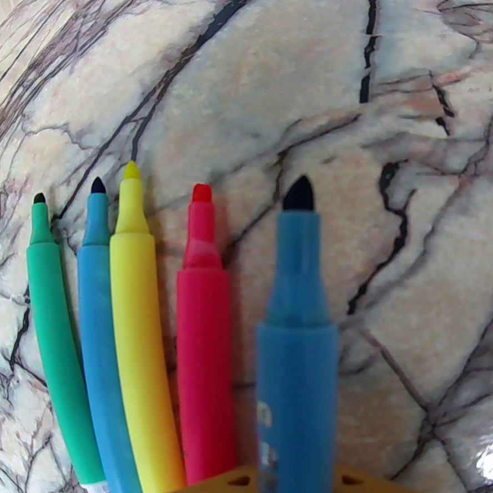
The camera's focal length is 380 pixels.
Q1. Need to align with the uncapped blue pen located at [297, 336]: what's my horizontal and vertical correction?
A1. Left: 0 centimeters; up: 5 centimeters

